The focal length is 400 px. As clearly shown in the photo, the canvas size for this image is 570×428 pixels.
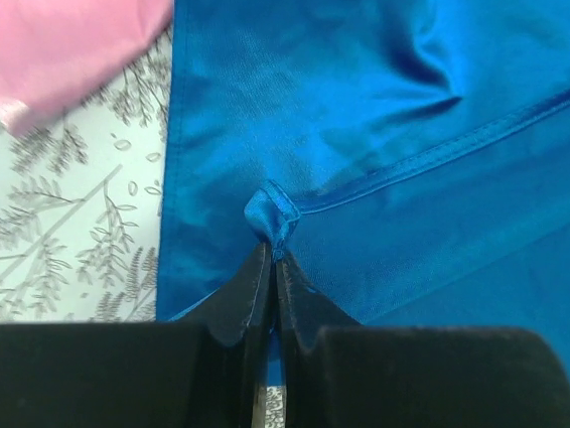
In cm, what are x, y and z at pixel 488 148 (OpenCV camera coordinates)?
(10.0, -3.2, 19.4)

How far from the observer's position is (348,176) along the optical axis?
0.190 m

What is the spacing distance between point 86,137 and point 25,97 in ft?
0.096

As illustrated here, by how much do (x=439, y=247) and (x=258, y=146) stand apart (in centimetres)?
10.3

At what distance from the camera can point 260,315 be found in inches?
3.27

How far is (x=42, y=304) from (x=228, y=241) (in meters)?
0.098

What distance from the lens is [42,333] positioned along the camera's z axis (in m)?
0.032

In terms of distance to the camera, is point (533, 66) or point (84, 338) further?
point (533, 66)

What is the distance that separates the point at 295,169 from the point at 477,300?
11.6 centimetres

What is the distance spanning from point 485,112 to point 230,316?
0.170m

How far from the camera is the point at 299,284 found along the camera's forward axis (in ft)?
0.338

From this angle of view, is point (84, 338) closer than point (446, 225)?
Yes

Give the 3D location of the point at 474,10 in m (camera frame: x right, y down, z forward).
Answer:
(0.088, -0.094, 0.181)

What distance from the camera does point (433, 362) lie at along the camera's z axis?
0.032m

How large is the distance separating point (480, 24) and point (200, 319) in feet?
0.609

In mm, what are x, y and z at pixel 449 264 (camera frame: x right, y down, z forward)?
(83, 25, 201)

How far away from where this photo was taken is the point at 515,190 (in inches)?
7.83

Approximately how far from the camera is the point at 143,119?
18.2cm

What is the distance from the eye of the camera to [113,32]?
16.9cm

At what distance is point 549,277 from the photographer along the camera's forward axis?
20.5cm
